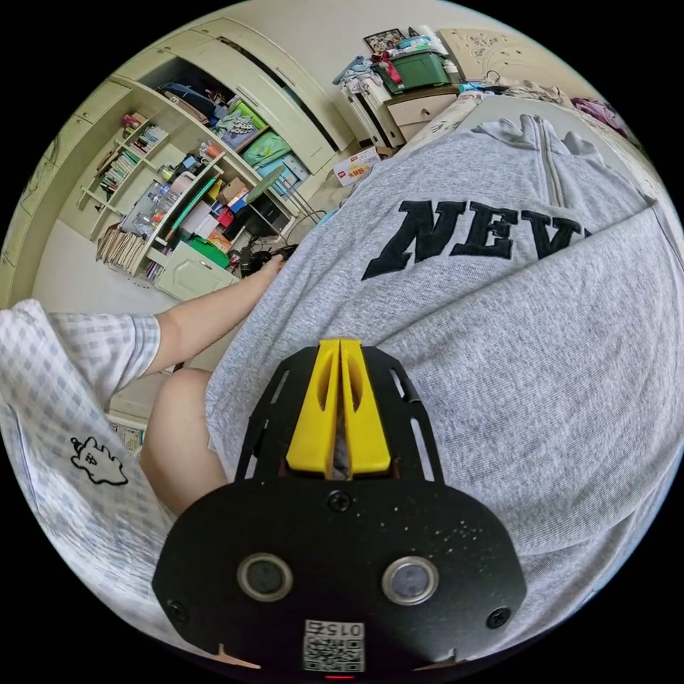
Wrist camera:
How far does pixel (358, 226) lie from the point of view of this shot? -> 231 mm
Could you estimate how far pixel (237, 187) is from the camera? -> 1209 mm
Farther one, pixel (204, 199) or pixel (325, 293)? -> Pixel (204, 199)
What distance is pixel (491, 202) from the camera at? -> 133 mm
which is deeper pixel (314, 196) or pixel (226, 370) -> Pixel (314, 196)
Find the distance between pixel (204, 199) and pixel (226, 370). -> 1964 mm
